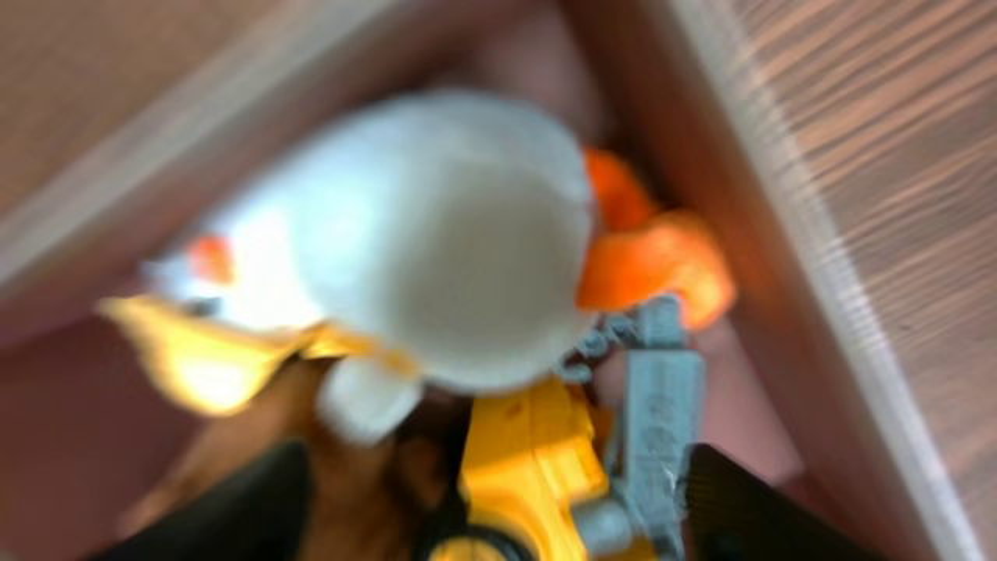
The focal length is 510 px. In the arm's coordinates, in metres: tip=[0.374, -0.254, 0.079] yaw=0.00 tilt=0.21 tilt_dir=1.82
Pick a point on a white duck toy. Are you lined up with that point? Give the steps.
White duck toy: at (421, 254)
Going straight down, the gripper lands at: (511, 317)
Gap right in the image ~ -0.018 m
Gap up in the image ~ 0.035 m
Image right, in the arm's axes = (cos(yaw), sin(yaw)) = (cos(0.00), sin(0.00)) = (1.000, 0.000)
Image up, in the arm's axes = (-sin(yaw), cos(yaw)) = (0.000, 1.000)
Move = gap right * image right + gap up * image up = -0.018 * (1.000, 0.000) + 0.035 * (0.000, 1.000) = (-0.018, 0.035) m
Target = tip + move = (0.374, -0.254) + (-0.018, 0.035) = (0.356, -0.219) m
Length of the move = sqrt((-0.018)**2 + 0.035**2) = 0.039 m
Lined up (within 0.02 m)? 0.039 >= 0.02, so no
